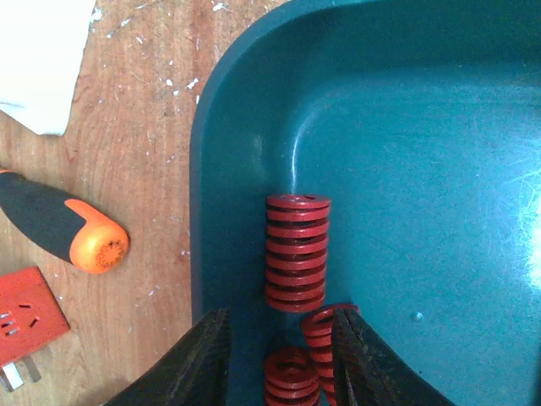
the surface at (399, 355) distance from viewpoint (centimeters):
16
the surface at (489, 256) distance from viewpoint (centimeters):
14
which farther the surface at (219, 175) or the surface at (445, 371):
surface at (445, 371)
